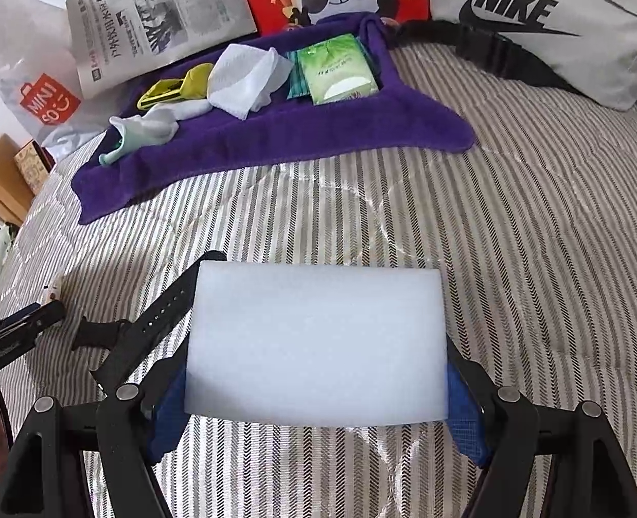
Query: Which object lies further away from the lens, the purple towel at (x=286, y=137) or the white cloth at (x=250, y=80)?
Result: white cloth
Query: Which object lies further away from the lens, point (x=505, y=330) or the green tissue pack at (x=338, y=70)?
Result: green tissue pack at (x=338, y=70)
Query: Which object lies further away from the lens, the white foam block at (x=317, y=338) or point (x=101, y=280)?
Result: point (x=101, y=280)
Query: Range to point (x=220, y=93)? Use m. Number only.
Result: 0.300
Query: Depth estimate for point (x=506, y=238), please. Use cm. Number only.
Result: 16.9
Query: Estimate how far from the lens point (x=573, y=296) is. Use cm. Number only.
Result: 13.9
